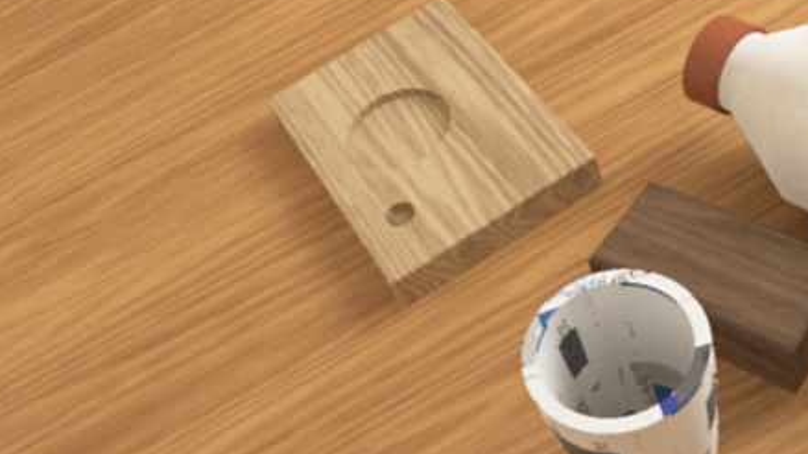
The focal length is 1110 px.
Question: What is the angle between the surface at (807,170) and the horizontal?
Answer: 76 deg

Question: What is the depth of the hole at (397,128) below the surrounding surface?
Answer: 0.4 centimetres

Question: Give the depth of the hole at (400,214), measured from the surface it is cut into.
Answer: 0.5 centimetres

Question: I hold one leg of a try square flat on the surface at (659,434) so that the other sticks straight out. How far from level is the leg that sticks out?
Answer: 2 deg

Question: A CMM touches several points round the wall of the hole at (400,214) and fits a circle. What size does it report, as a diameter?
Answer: 1.1 centimetres

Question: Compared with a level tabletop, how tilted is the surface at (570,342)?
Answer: 87 deg

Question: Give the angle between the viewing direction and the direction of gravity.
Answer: 43 deg

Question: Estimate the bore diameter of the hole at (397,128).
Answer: 4.1 centimetres

